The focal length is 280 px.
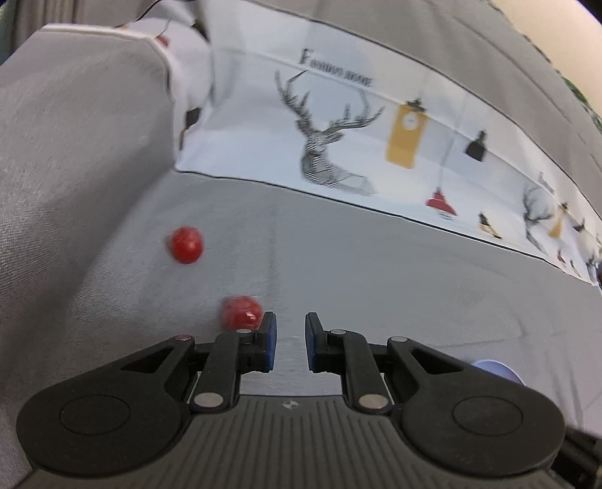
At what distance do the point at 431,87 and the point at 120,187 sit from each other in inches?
19.61

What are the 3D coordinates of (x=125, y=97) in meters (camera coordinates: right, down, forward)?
(-0.138, -0.126, 0.174)

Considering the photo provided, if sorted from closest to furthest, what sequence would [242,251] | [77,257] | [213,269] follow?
[77,257] → [213,269] → [242,251]

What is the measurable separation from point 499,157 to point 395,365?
606 millimetres

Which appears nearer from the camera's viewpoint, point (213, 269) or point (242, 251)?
point (213, 269)

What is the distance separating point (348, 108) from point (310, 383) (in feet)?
1.341

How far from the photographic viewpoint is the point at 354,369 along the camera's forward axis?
0.252 ft

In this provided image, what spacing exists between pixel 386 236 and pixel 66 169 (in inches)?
14.34

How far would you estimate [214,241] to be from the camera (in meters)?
0.280

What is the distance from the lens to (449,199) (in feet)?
1.612

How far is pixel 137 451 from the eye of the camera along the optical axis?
3.9cm

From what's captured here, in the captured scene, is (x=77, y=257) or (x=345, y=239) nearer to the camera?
(x=77, y=257)

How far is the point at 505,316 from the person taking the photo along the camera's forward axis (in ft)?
1.128

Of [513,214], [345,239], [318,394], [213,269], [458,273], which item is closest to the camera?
[318,394]

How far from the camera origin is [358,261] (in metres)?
0.324

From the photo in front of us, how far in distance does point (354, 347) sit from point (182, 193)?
0.928 feet

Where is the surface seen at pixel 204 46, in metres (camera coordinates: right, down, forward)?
(-0.126, -0.287, 0.300)

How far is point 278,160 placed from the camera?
0.401 metres

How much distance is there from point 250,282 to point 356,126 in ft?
1.078

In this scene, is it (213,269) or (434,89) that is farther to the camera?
(434,89)

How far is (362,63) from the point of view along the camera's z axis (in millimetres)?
375

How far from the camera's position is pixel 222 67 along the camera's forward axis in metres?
0.333

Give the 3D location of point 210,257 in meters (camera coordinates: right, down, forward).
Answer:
(-0.082, 0.006, 0.267)
